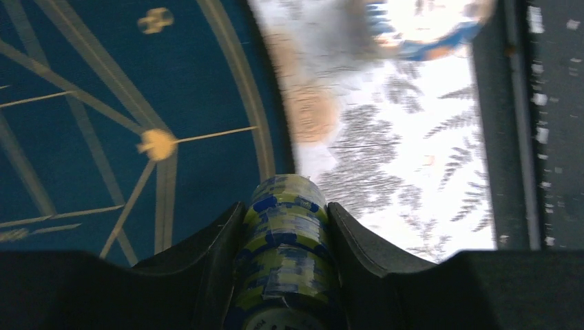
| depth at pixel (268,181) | 6 inches. |
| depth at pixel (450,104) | 8 inches. |
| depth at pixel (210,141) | 8 inches. |
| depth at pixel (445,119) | 8 inches. |
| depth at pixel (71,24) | 7 inches. |
